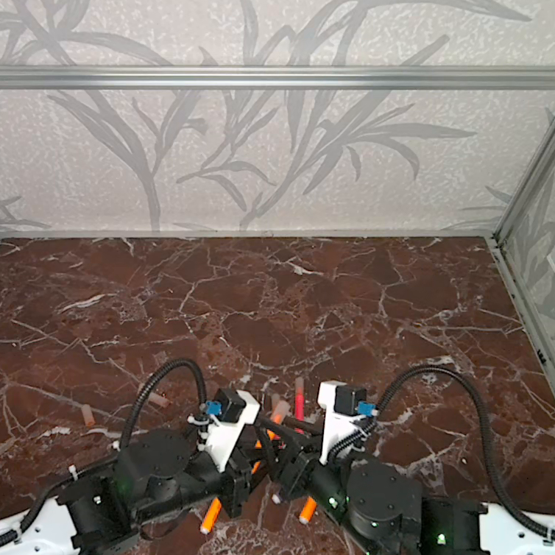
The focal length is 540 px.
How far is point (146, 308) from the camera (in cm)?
111.3
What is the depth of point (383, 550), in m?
0.56
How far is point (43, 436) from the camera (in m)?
0.93
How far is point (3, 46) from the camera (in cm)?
94.0
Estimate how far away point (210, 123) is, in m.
1.06
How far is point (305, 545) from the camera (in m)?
0.82
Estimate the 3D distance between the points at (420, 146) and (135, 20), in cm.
61.2
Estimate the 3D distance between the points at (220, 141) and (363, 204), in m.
0.37
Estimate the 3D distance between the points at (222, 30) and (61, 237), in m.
0.59
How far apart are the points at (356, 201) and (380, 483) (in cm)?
80.9
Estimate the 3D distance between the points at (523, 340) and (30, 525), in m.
0.96
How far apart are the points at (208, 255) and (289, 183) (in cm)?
23.6
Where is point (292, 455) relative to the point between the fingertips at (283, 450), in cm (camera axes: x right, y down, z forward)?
0.2, -2.0, -8.3
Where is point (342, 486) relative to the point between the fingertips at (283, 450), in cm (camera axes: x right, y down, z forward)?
5.4, 0.7, -10.8
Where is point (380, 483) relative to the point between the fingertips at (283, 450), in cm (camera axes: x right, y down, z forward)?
7.4, -2.4, -18.4
